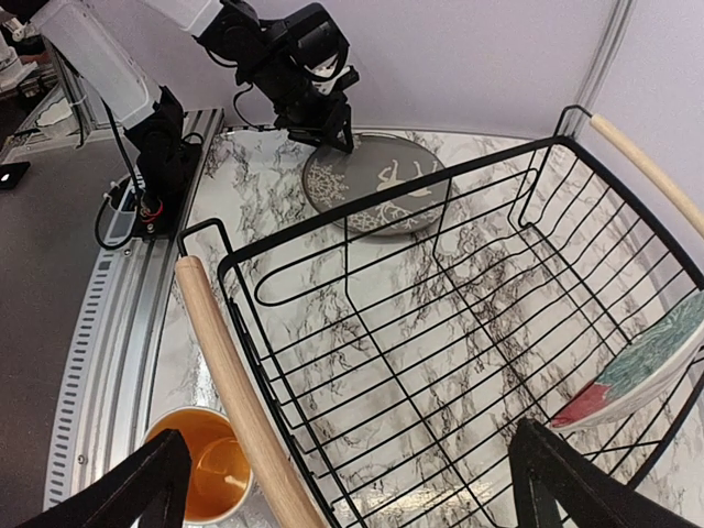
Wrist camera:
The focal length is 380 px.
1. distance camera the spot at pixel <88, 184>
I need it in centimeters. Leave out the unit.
54.3
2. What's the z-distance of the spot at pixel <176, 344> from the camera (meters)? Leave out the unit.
0.391
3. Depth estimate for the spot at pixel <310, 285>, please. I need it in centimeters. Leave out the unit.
44.5
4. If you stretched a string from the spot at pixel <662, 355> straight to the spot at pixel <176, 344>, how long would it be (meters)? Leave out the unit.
0.509
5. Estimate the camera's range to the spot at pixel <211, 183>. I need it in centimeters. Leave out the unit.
54.4
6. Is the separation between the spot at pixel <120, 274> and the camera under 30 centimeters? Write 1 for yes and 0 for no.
0
